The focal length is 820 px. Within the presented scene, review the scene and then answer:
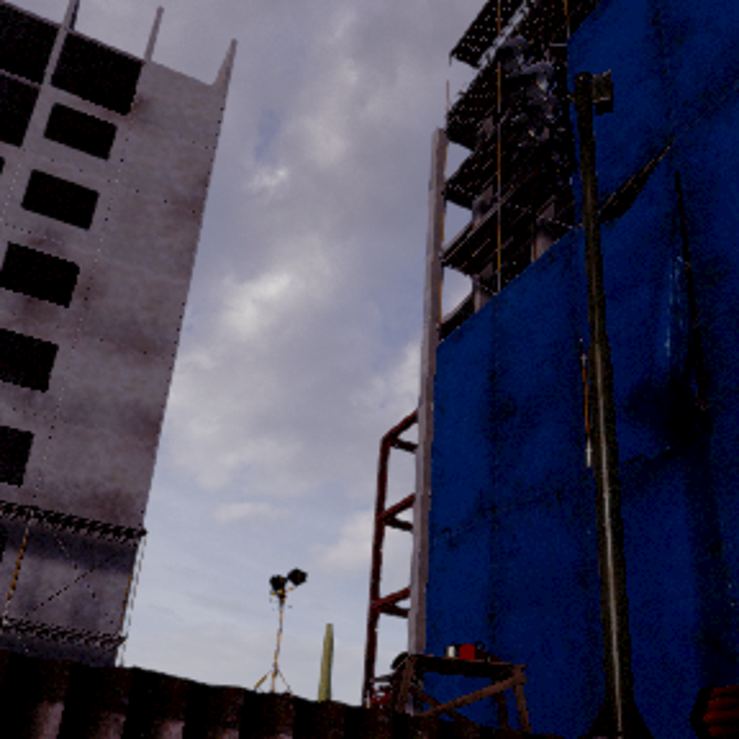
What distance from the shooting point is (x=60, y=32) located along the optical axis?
1583 inches

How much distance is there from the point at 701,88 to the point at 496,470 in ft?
38.4

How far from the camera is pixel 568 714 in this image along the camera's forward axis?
19.2m

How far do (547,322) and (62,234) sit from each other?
2146cm

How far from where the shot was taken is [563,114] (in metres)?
15.4

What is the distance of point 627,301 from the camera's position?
21.6 metres

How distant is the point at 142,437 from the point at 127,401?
1644 millimetres

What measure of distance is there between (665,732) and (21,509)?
22151 millimetres

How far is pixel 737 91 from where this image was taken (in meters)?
20.9

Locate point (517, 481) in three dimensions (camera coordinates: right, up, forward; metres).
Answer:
(4.34, -3.38, 24.14)

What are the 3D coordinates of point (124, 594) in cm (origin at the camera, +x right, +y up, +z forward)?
(-918, -848, 2980)

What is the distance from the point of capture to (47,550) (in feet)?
96.0

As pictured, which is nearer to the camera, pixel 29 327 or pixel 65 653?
pixel 65 653

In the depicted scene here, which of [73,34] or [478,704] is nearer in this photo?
[478,704]

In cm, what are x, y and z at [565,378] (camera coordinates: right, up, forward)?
(554, -35, 2353)

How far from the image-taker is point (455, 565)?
25.8 meters

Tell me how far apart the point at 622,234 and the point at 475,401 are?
7.57 m

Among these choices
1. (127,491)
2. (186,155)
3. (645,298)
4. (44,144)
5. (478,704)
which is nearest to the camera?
(645,298)

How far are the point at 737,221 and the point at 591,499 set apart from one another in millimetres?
7324

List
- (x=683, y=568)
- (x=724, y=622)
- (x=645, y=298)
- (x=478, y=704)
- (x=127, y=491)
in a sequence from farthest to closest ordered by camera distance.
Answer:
(x=127, y=491) → (x=478, y=704) → (x=645, y=298) → (x=683, y=568) → (x=724, y=622)

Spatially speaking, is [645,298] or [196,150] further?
[196,150]

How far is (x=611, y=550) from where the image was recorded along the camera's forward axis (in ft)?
35.3

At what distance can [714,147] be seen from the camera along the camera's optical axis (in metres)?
20.9
